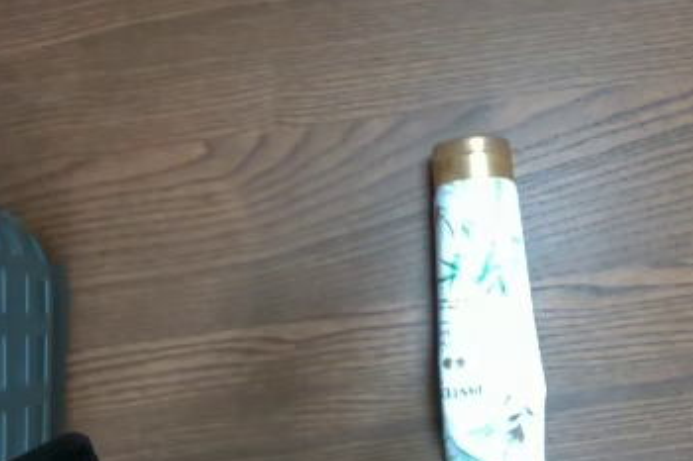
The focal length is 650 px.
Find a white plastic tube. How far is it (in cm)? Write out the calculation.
Pixel: (490, 349)
Endpoints: (440, 326), (532, 319)
Size in pixels = √((532 - 440)² + (326 - 319)²) = 92 px
True size ≈ 5.3 cm
Distance from the camera = focal length × true size / size in pixels = 650 × 5.3 / 92 = 37.4 cm
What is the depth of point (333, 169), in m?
0.410
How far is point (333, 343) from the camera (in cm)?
39.6
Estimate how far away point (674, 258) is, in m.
0.408
